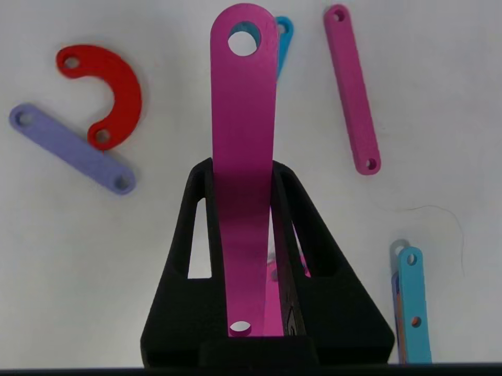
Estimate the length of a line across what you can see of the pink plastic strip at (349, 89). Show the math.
Real span ≈ 2.0 cm
Edge pixels: (339, 92), (365, 87)
Span in the image = √((365 - 339)² + (92 - 87)²) = 26 px
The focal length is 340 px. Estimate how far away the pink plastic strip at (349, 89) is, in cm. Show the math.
Depth = focal length × real span / span in the image = 340 × 2.0 / 26 = 26.2 cm
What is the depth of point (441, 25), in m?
0.272
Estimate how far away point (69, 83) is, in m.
0.221
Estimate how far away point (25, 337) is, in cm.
21.9
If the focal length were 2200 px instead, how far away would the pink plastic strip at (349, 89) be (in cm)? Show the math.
Depth = focal length × real span / span in the image = 2200 × 2.0 / 26 = 169.2 cm
